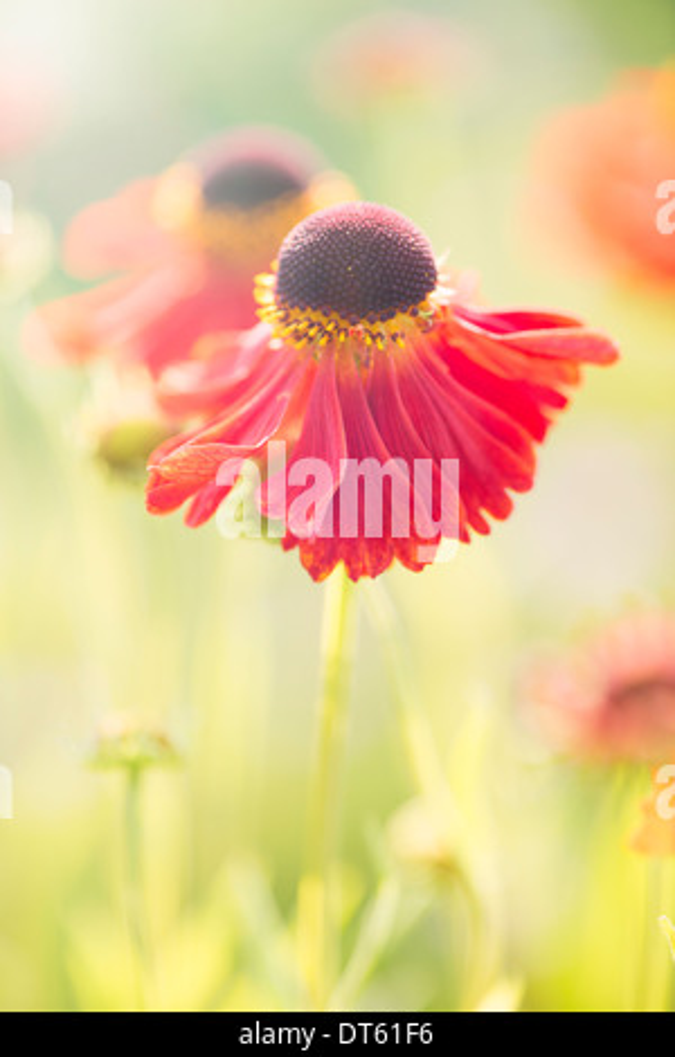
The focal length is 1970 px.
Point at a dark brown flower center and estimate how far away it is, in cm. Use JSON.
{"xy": [356, 264], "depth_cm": 22.3}
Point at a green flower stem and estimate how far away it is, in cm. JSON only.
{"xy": [327, 799], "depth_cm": 23.2}
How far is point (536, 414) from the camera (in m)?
0.23
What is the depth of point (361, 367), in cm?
23.2
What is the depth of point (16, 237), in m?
0.31
